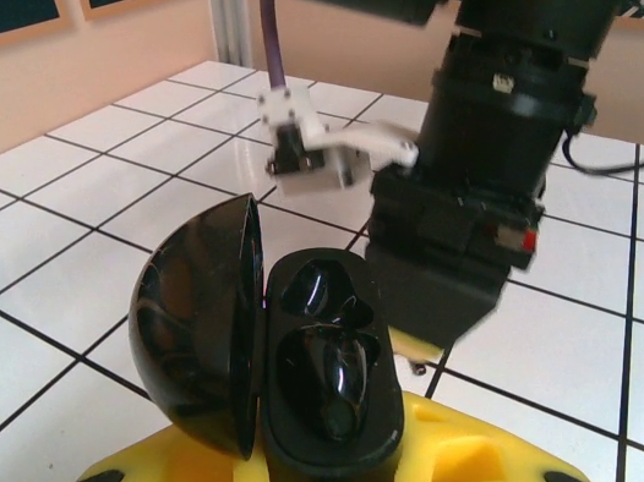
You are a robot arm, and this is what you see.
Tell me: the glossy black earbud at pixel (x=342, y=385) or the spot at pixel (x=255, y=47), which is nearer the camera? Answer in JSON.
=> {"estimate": "glossy black earbud at pixel (x=342, y=385)"}
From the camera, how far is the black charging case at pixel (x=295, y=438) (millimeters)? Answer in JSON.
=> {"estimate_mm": 64}
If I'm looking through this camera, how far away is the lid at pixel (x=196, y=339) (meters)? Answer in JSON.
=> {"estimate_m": 0.065}
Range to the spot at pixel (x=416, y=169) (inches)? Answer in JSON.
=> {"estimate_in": 8.0}
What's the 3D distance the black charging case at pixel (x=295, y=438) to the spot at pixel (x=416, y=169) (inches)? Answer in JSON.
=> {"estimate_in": 6.2}
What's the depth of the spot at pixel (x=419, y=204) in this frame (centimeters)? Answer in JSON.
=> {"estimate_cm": 18.2}
